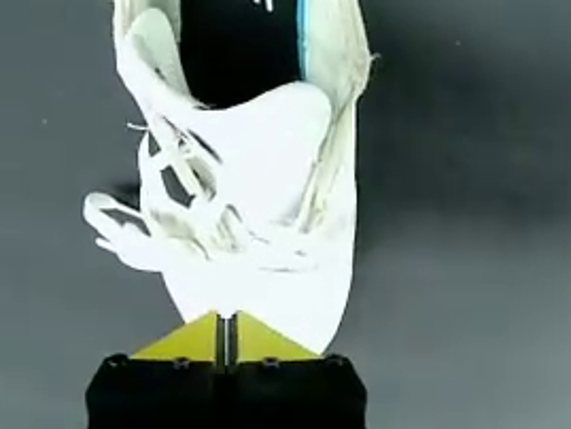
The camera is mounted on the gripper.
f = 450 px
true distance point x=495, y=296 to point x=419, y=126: 13.7 cm
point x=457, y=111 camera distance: 23.8 cm
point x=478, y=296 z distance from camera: 28.4 cm
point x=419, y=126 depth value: 24.0 cm
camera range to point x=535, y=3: 21.6 cm
